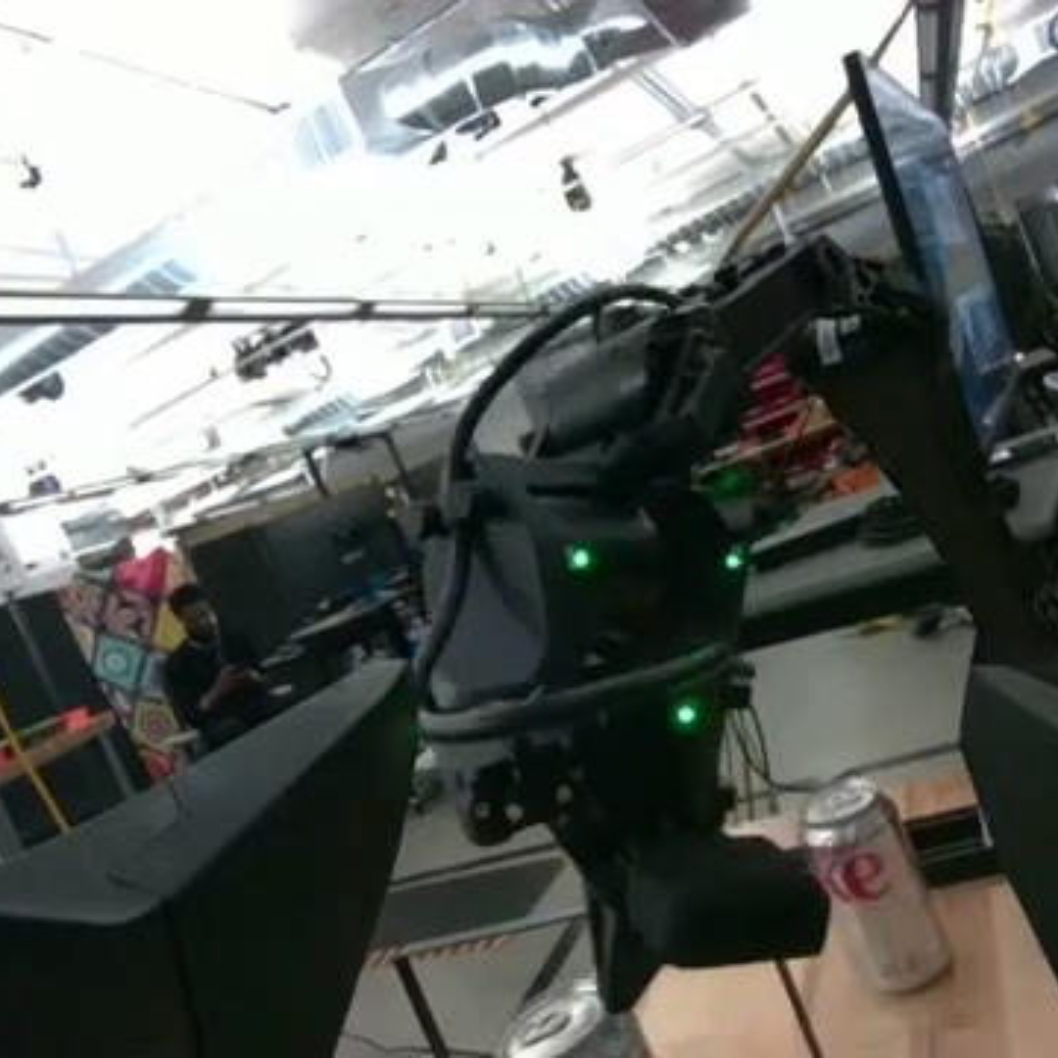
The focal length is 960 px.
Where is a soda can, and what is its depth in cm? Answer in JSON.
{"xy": [886, 927], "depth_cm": 58.4}
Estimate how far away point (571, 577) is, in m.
0.29
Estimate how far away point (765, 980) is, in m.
0.66
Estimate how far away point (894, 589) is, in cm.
107.4
